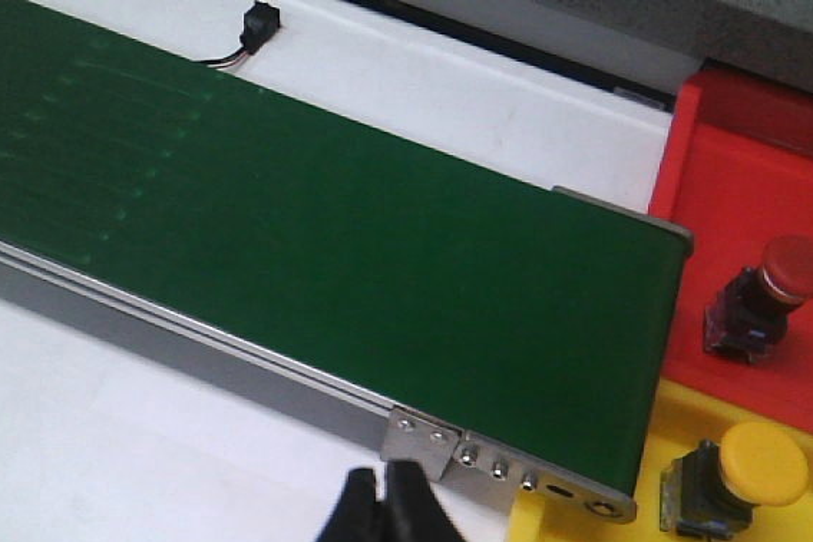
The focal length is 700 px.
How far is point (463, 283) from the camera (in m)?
0.350
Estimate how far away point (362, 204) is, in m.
0.368
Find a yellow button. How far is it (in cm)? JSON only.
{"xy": [762, 462], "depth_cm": 31.0}
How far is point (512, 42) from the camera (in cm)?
53.6
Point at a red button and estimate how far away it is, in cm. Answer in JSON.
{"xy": [800, 265], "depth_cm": 36.1}
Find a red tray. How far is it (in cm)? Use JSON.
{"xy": [752, 165], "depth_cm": 49.8}
